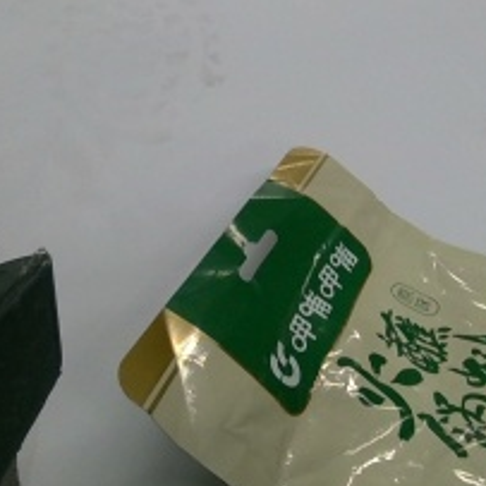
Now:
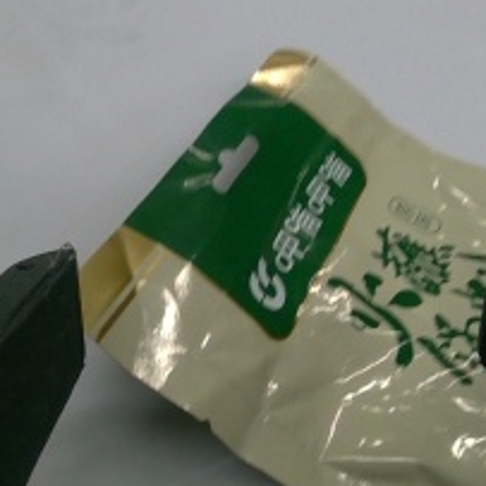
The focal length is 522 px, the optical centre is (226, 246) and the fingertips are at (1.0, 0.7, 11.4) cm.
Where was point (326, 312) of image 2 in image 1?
[336, 389]
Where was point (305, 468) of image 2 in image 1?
out of view
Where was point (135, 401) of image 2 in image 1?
[172, 469]
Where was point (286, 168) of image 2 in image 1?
[301, 257]
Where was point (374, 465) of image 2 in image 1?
out of view
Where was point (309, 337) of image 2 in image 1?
[321, 412]
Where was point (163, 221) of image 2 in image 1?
[197, 306]
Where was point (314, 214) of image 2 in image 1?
[325, 298]
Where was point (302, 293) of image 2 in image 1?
[315, 372]
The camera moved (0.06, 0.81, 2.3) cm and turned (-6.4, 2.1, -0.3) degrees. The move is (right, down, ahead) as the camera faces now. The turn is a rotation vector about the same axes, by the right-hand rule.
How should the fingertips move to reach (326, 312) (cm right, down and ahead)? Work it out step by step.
In image 1: (336, 389)
Lens distortion: small
Without the rotation = (336, 389) rotated by (6.4, -2.1, 0.3) degrees = (313, 328)
Shift in y = 328 - 312 = 16 px
Pixels from centre = 328 - 246 = 82 px
Depth = (focal length * move down - pixels from centre * move ahead) / shift = (522 * 0.81 - 82 * 2.3) / 16 = (422.82 - 188.6) / 16 = 234.22 / 16 = 14.6 cm
Right of the camera = (x - centre x) * depth / focal length = (326 - 226) * 14.6 / 522 = 2.8 cm
Down from the camera = (y - centre y) * depth / focal length = (312 - 246) * 14.6 / 522 = 1.8 cm
Offset = (right, down, depth) - fingertips = (2.8, 1.8, 14.6) - (1.0, 0.7, 11.4) = (1.8, 1.1, 3.2) cm
Between the fingers? no
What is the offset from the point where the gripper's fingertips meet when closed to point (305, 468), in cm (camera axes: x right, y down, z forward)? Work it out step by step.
In image 1: out of view, so can't triangulate
Depth by eye: about 12.5 cm
Right of the camera = (x - centre x) * depth / focal length = (305 - 226) * 12.5 / 522 = 1.9 cm
Down from the camera = (y - centre y) * depth / focal length = (468 - 246) * 12.5 / 522 = 5.3 cm
Offset = (right, down, depth) - fingertips = (1.9, 5.3, 12.5) - (1.0, 0.7, 11.4) = (0.9, 4.6, 1.1) cm
Between the fingers? no
